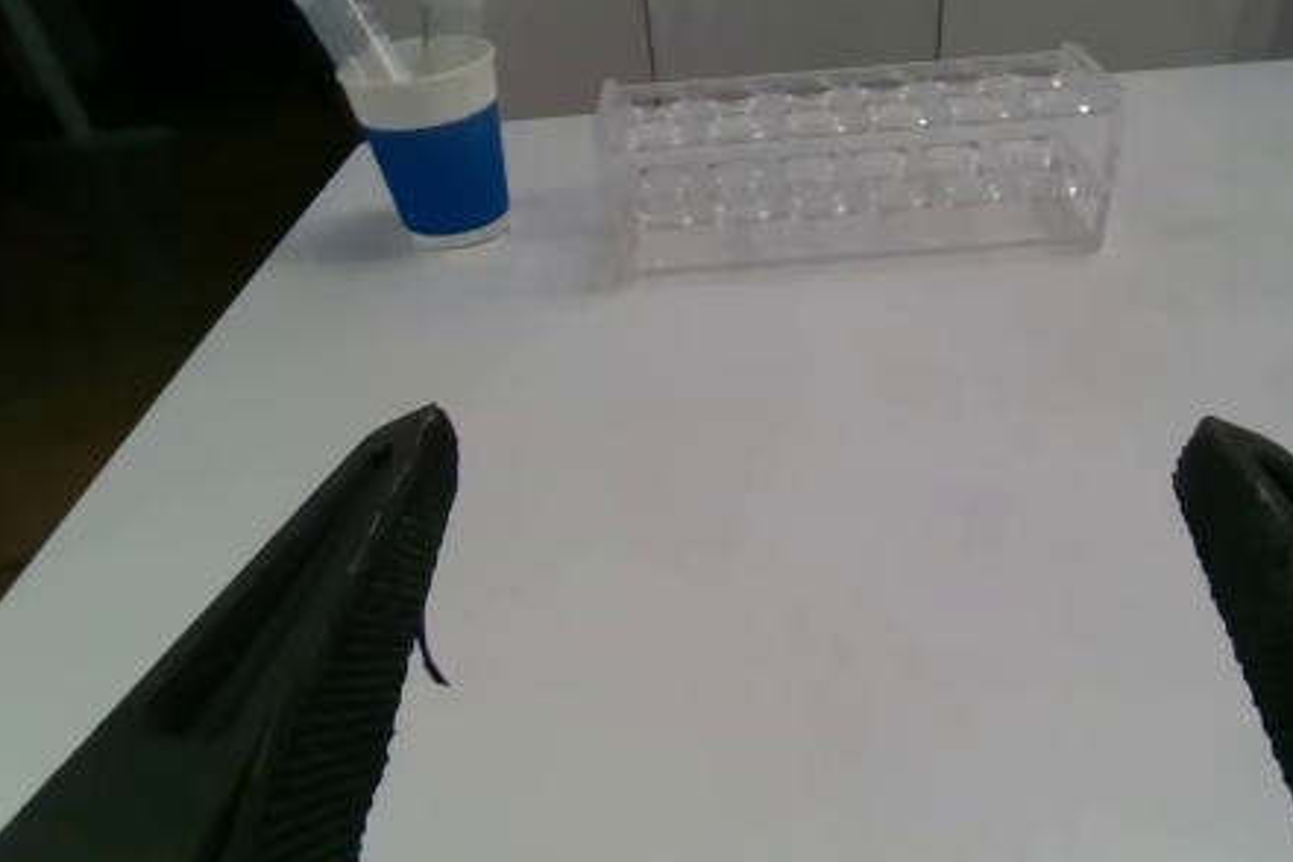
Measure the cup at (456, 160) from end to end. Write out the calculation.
Actual span ~ 10.9 cm
Edges: (406, 41), (488, 236)
Span in pixels = sqrt((488 - 406)**2 + (236 - 41)**2) = 212 px
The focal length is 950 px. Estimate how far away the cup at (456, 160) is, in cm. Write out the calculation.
Depth = focal length * actual span / span in pixels = 950 * 10.9 / 212 = 48.8 cm
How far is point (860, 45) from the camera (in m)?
1.30
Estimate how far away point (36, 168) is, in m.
2.83
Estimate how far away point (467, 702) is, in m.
0.28
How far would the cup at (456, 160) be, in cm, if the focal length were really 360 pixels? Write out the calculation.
Depth = focal length * actual span / span in pixels = 360 * 10.9 / 212 = 18.5 cm
